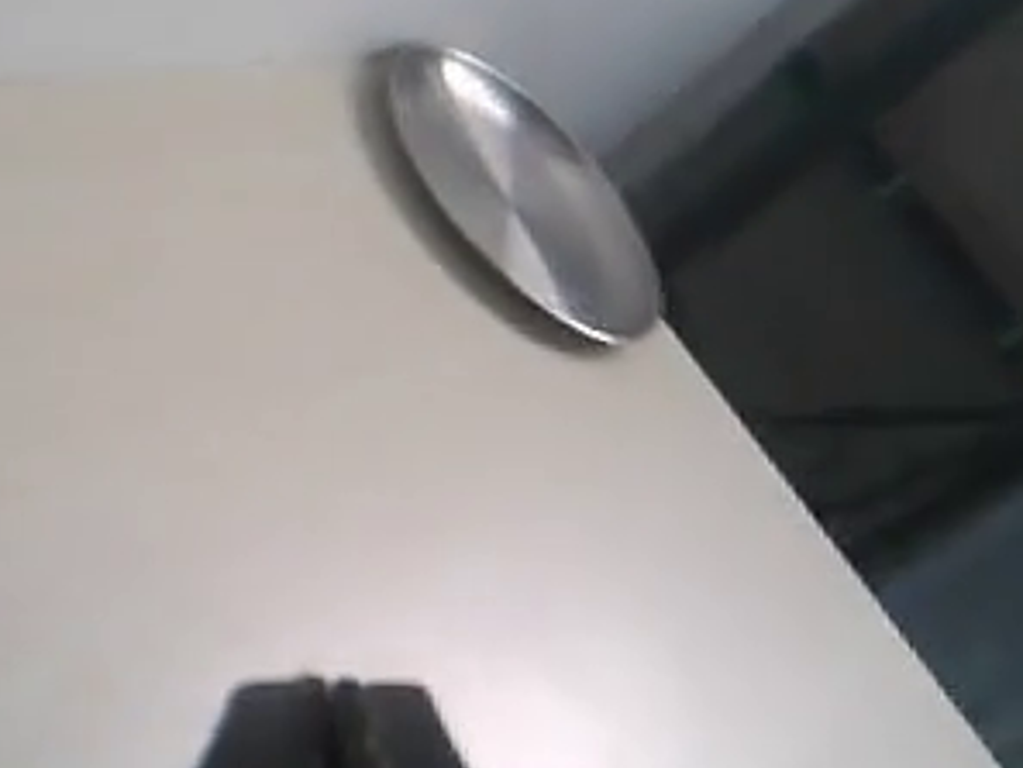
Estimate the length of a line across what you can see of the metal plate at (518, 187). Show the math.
Actual size: about 20.5 cm
Edges: (387, 56), (652, 322)
Size in pixels = sqrt((652 - 387)^2 + (322 - 56)^2) = 375 px
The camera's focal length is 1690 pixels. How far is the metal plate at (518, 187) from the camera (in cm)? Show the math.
Depth = focal length * actual size / size in pixels = 1690 * 20.5 / 375 = 92.4 cm
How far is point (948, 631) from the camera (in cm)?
227.3
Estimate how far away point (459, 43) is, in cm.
97.6
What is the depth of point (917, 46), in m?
2.252
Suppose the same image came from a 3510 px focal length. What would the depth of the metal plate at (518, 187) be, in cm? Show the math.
Depth = focal length * actual size / size in pixels = 3510 * 20.5 / 375 = 191.9 cm
